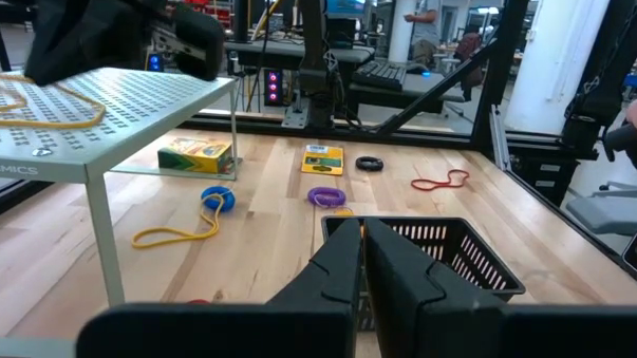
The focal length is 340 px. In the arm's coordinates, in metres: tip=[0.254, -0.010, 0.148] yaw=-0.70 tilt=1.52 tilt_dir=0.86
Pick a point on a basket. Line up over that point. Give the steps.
Basket: at (447, 238)
Going straight down, the gripper lands: below the picture
Error right in the picture ≈ 0.128 m
Error up in the picture ≈ 0.221 m
Picture right, in the arm's axes = (cos(yaw), sin(yaw)) = (cos(-0.70), sin(-0.70)) = (0.765, -0.644)
Picture up, in the arm's axes = (-sin(yaw), cos(yaw)) = (0.644, 0.765)
Move = error right × picture right + error up × picture up = 0.128 × (0.765, -0.644) + 0.221 × (0.644, 0.765) = (0.240, 0.087) m
Goal = tip + move = (0.254, -0.010) + (0.240, 0.087) = (0.494, 0.077) m
Distance to move = √(0.240² + 0.087²) = 0.255 m
Lined up before moving (within 0.02 m)? 0.255 ≥ 0.02, so no
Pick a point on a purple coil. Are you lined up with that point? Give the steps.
Purple coil: at (326, 198)
Going straight down, the gripper lands: below the picture
Error right in the picture ≈ -0.003 m
Error up in the picture ≈ 0.350 m
Picture right, in the arm's axes = (cos(yaw), sin(yaw)) = (cos(-0.70), sin(-0.70)) = (0.765, -0.644)
Picture up, in the arm's axes = (-sin(yaw), cos(yaw)) = (0.644, 0.765)
Move = error right × picture right + error up × picture up = -0.003 × (0.765, -0.644) + 0.350 × (0.644, 0.765) = (0.223, 0.270) m
Goal = tip + move = (0.254, -0.010) + (0.223, 0.270) = (0.477, 0.260) m
Distance to move = √(0.223² + 0.270²) = 0.350 m
Lined up (within 0.02 m)? 0.350 ≥ 0.02, so no
